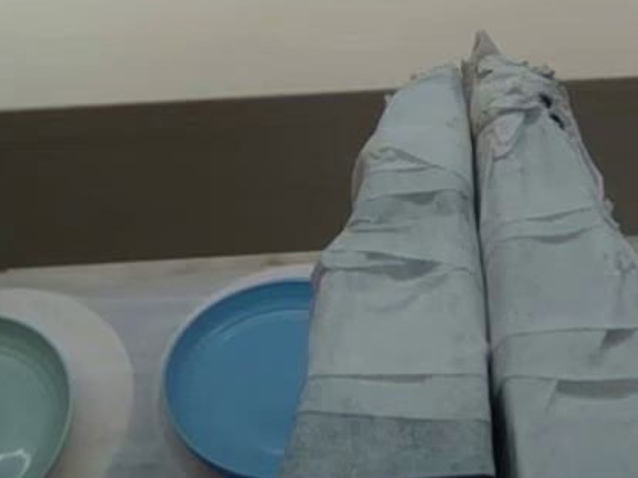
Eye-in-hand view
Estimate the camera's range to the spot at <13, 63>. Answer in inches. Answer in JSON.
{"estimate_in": 15.8}

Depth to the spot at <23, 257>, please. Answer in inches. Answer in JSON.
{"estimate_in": 17.6}

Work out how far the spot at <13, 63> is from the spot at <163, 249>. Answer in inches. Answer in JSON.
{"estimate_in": 4.1}

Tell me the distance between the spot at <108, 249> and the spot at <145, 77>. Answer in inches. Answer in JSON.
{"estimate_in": 3.6}

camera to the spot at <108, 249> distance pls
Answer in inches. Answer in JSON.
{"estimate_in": 17.6}

